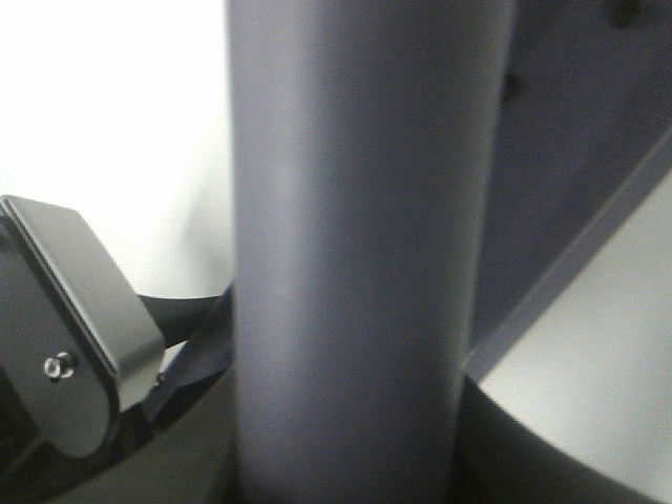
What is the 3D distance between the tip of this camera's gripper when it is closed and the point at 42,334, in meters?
0.100

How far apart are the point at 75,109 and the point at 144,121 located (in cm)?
6.9

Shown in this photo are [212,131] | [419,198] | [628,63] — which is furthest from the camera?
[212,131]

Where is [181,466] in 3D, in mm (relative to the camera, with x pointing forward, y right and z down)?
(68, -20, 30)

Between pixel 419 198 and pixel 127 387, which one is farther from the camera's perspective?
pixel 127 387

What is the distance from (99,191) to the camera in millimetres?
334

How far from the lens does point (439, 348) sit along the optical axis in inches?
2.67

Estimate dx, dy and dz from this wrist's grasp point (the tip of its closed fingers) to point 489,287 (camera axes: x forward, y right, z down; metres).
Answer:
(0.079, 0.058, -0.011)

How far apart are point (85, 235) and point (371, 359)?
0.494 ft

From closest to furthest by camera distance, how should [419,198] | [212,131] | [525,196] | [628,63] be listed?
[419,198]
[628,63]
[525,196]
[212,131]

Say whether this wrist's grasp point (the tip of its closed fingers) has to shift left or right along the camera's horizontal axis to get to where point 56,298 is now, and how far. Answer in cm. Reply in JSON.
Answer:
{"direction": "left", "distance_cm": 8.5}

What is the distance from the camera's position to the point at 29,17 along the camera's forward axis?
13.77 inches

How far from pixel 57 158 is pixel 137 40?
4.45 inches

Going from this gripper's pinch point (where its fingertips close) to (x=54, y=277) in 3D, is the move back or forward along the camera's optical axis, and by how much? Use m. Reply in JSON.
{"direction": "forward", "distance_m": 0.041}

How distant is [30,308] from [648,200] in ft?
0.651

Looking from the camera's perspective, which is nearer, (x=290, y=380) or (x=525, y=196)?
(x=290, y=380)

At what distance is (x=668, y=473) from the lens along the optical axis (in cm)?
18.3

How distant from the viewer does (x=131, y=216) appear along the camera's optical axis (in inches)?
12.55

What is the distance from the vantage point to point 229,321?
224mm

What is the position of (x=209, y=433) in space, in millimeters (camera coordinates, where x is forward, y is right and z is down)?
(77, -18, 29)

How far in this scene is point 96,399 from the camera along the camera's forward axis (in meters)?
0.160

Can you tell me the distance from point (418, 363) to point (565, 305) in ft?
0.484

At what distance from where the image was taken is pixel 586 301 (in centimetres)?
19.0

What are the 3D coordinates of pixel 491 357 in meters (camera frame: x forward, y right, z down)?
(0.208, 0.061, 0.049)

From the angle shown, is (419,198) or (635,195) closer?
(419,198)

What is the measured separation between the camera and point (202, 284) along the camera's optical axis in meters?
0.293

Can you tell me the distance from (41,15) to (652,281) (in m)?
0.373
